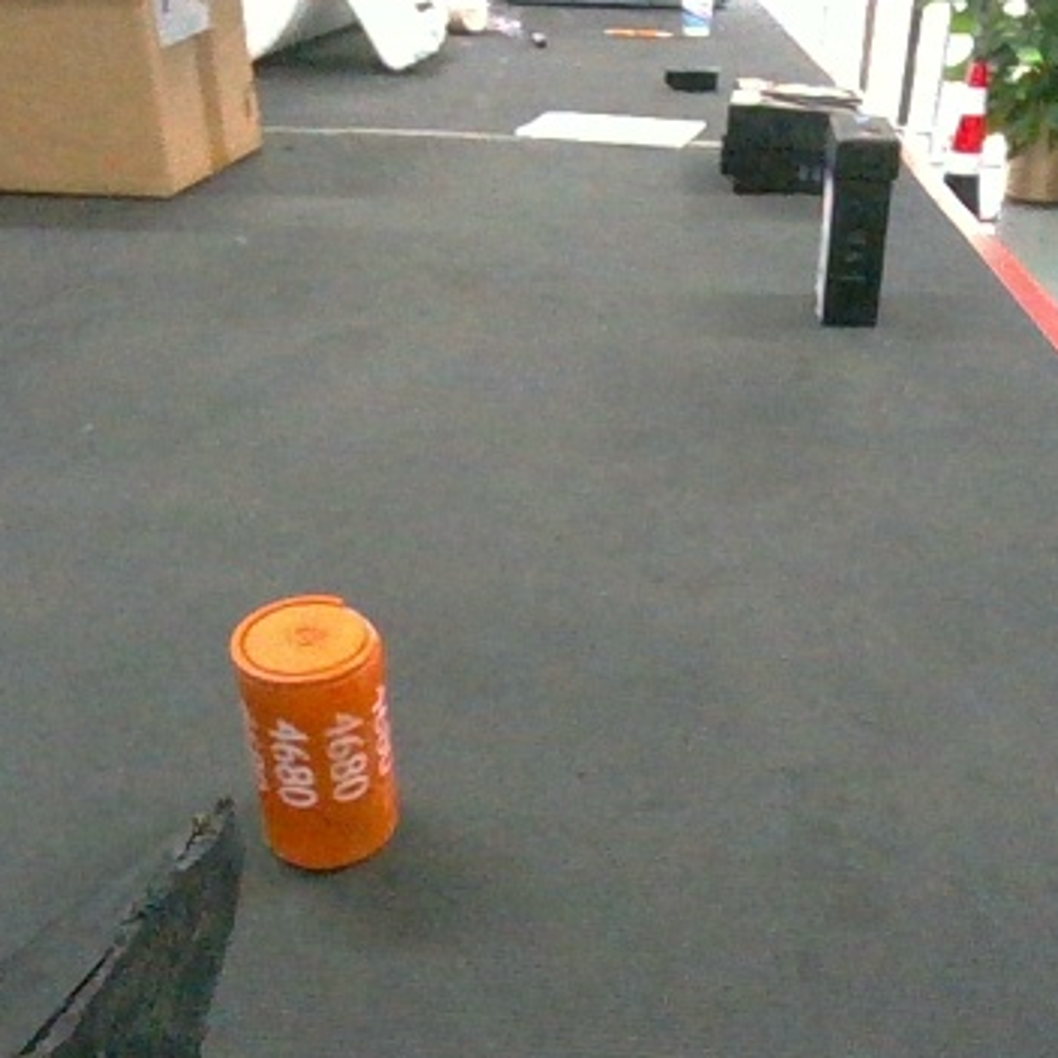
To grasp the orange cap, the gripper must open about 4.3 cm.
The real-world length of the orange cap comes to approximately 9.2 cm.
